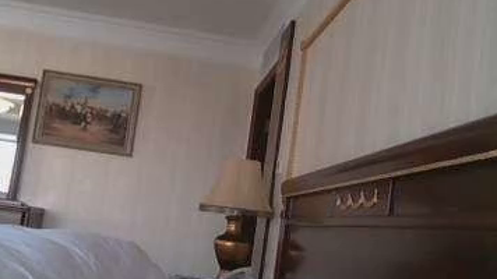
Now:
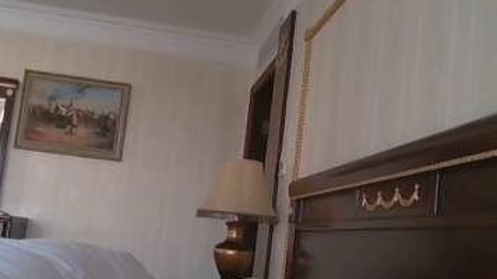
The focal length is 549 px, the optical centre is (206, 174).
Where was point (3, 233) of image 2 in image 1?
[22, 222]
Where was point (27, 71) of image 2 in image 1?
[45, 71]
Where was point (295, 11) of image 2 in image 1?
[294, 21]
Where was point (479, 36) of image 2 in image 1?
[429, 66]
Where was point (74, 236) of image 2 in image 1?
[87, 226]
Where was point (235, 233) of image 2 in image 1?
[234, 226]
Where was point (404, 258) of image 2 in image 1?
[366, 251]
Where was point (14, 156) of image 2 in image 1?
[32, 150]
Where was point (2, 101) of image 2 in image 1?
[21, 98]
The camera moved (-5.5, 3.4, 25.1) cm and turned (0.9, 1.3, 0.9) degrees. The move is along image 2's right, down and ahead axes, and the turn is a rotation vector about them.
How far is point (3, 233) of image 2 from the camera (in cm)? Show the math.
In image 1: (22, 222)
Lens distortion: small
Corrected for the turn = (22, 222) rotated by (-0.9, -1.3, -0.9) degrees = (9, 234)
Parallax in x = 9 - 3 = 6 px, too small to triangulate
Depth: about 345.1 cm
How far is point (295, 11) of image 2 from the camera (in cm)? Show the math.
In image 1: (294, 21)
Lens distortion: small
Corrected for the turn = (294, 21) rotated by (-0.9, -1.3, -0.9) degrees = (279, 29)
Parallax in y = 29 - 11 = 18 px
Pixels from centre = 29 - 174 = -145 px
Depth = (focal length * move down - pixels from centre * move ahead) / parallax = (549 * 3.4 - (-145) * 25.1) / 18 = (1866.6 - (-3639.5)) / 18 = 5506.1 / 18 = 305.9 cm
